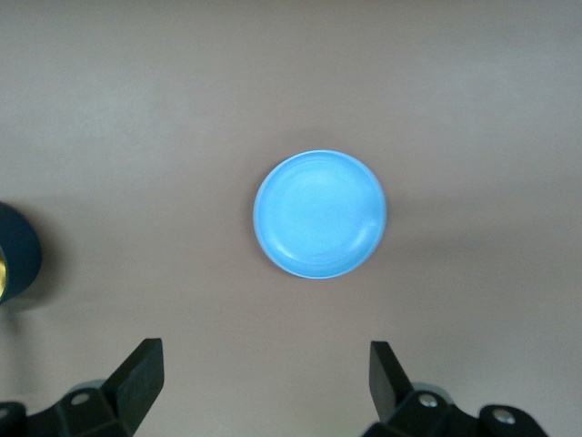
<question>Depth reading at the point at <447, 418>?</question>
<answer>About 9.8 cm</answer>
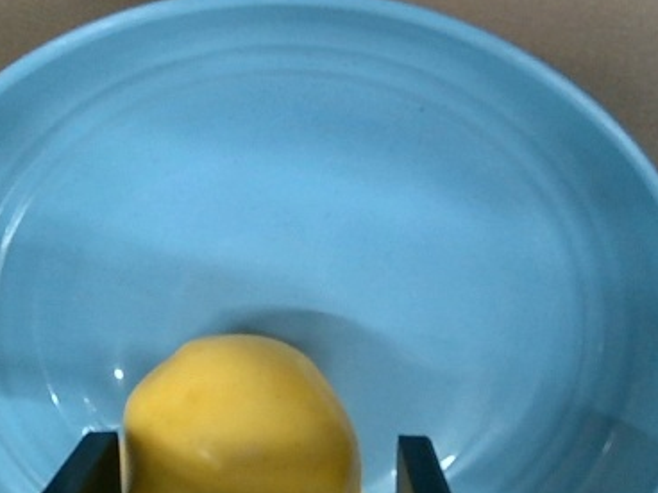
<question>Depth reading at the point at <186, 461>?</question>
<answer>About 14.2 cm</answer>
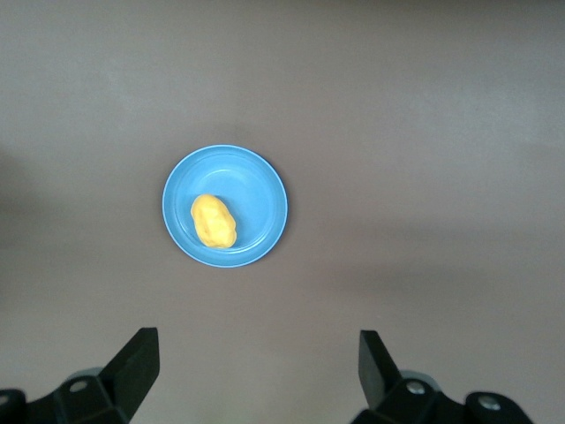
<question>Depth reading at the point at <462, 60>?</question>
<answer>About 52.7 cm</answer>
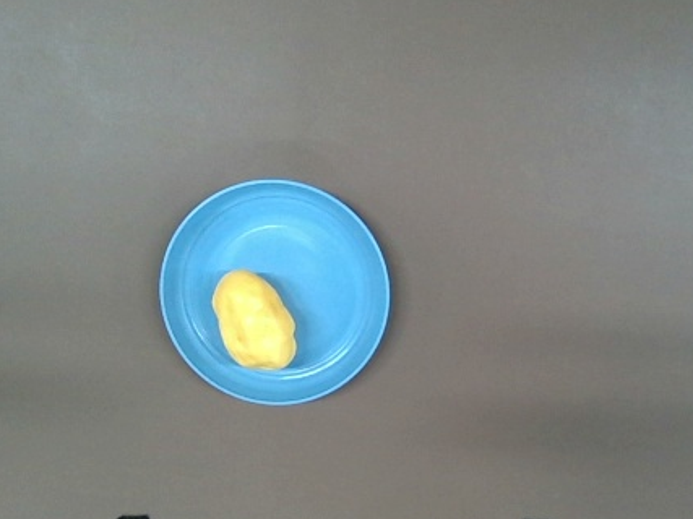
<question>Depth reading at the point at <315, 88>?</question>
<answer>About 54.9 cm</answer>
